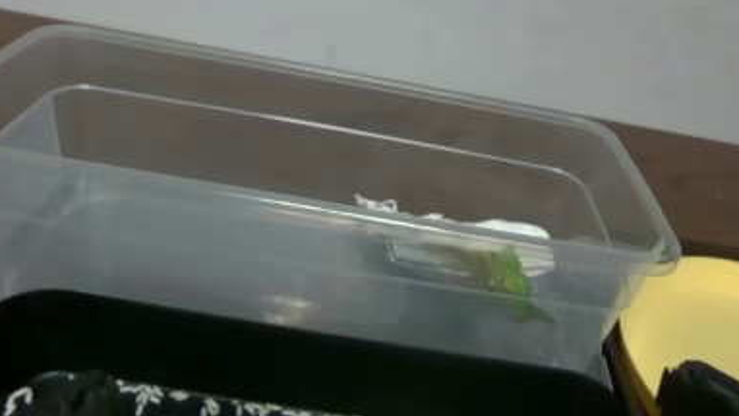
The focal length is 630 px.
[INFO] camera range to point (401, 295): 26.4 cm.
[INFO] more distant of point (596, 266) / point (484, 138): Point (484, 138).
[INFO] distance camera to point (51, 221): 25.2 cm.
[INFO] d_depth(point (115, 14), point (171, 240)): 33.0 cm.
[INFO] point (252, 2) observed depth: 56.8 cm.
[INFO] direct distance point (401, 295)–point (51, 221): 14.3 cm.
